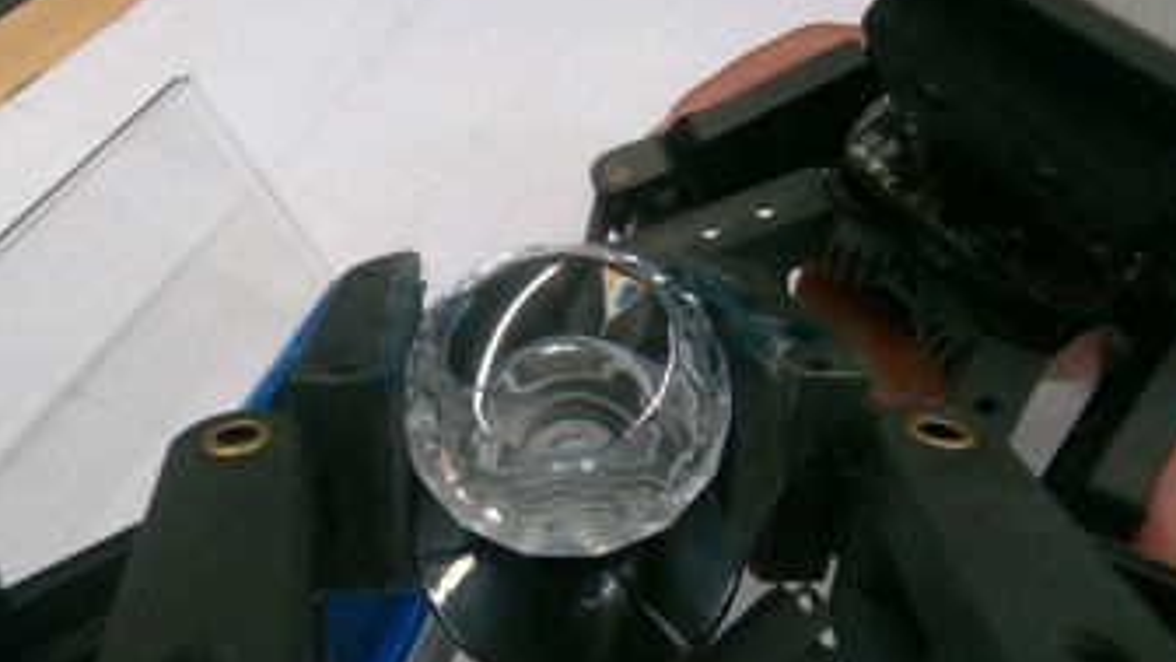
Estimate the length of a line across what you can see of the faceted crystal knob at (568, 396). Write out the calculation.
Real span ~ 3.8 cm
Edge pixels: (568, 250), (568, 555)
Span in the image = 555 - 250 = 305 px
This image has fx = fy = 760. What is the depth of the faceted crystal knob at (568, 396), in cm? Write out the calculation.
Depth = focal length * real span / span in the image = 760 * 3.8 / 305 = 9.5 cm
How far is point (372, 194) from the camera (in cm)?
32.1
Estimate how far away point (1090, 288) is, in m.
0.115
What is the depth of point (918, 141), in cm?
12.8
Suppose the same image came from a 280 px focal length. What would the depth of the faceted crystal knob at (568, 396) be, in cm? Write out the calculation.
Depth = focal length * real span / span in the image = 280 * 3.8 / 305 = 3.5 cm
